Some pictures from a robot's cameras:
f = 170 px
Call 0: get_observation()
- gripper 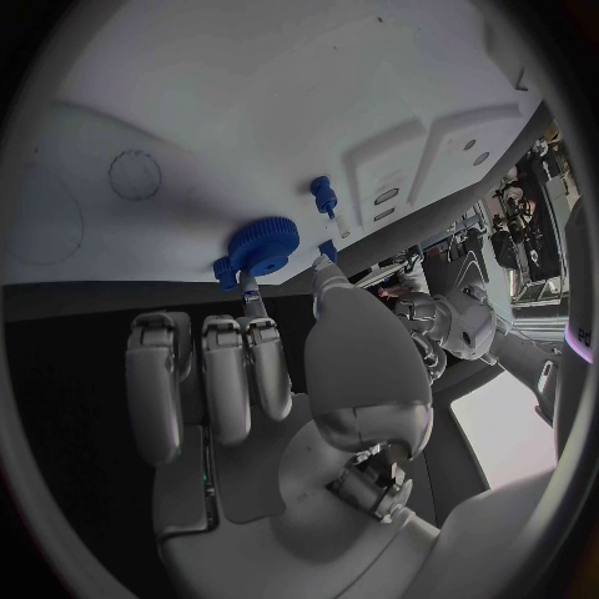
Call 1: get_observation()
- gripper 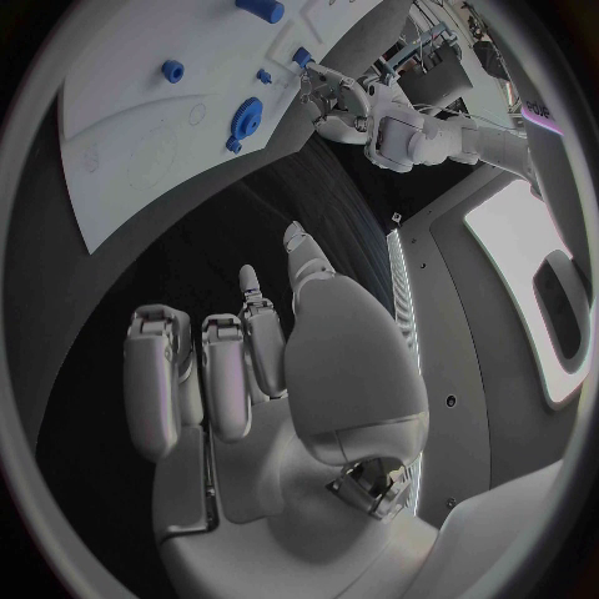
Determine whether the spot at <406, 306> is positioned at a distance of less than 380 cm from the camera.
Yes.
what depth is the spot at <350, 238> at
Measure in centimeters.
154.2 cm.
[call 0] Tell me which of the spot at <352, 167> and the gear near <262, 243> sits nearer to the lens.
The spot at <352, 167>.
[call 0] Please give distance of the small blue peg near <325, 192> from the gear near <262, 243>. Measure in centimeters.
5.3 cm.
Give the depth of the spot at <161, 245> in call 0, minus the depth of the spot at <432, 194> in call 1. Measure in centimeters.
-199.2 cm.
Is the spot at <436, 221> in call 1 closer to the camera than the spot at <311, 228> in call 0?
No.
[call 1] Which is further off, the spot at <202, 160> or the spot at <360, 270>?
The spot at <360, 270>.
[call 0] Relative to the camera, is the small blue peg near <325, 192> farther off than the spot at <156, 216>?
Yes.
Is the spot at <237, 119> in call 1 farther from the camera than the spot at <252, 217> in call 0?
Yes.
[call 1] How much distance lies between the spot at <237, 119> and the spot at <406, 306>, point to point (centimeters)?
217.5 cm.
